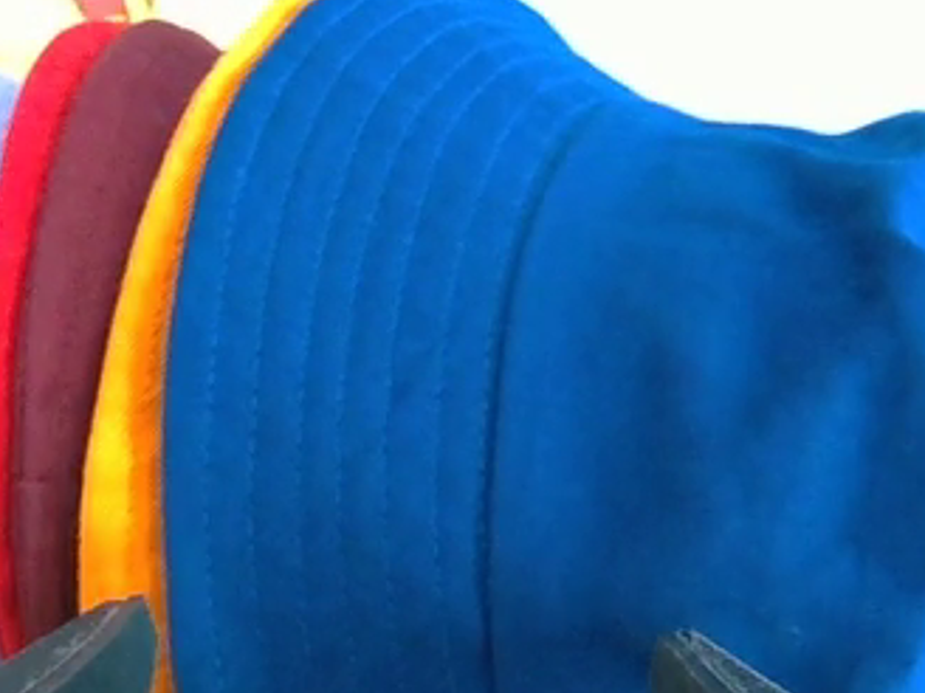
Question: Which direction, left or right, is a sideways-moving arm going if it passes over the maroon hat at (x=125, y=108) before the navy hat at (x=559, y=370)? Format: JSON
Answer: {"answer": "right"}

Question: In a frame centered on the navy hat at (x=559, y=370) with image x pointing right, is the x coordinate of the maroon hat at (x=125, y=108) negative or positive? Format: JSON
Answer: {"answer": "negative"}

